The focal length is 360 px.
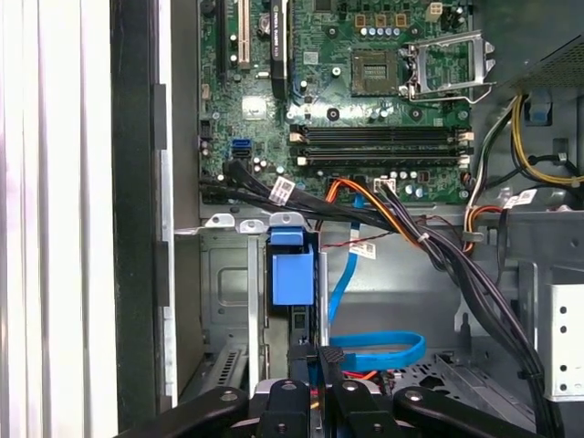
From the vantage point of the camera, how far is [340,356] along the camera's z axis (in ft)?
0.499

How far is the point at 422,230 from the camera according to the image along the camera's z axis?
281mm

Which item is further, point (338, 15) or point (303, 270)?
point (338, 15)

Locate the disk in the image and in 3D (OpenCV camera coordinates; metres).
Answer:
(292, 278), at (0.001, 0.028, 0.189)

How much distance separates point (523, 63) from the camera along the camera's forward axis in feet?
0.879

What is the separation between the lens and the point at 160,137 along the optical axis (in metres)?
0.176

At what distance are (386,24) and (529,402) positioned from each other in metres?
0.333

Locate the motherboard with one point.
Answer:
(365, 101)

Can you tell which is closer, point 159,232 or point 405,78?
point 159,232

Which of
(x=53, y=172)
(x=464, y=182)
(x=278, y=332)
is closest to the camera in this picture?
(x=278, y=332)

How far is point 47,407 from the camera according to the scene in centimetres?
34.9

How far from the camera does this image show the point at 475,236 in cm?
30.2

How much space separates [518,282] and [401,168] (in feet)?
0.504

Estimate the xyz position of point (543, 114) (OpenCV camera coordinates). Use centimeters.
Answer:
(24.1, -10.5, 34.0)

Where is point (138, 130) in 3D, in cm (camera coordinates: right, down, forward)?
(-7.2, -4.5, 17.1)

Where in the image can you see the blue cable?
(388, 360)

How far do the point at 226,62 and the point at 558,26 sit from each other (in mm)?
248

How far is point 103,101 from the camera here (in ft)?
0.565

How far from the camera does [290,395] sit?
0.111 meters

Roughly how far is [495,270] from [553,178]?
96 millimetres
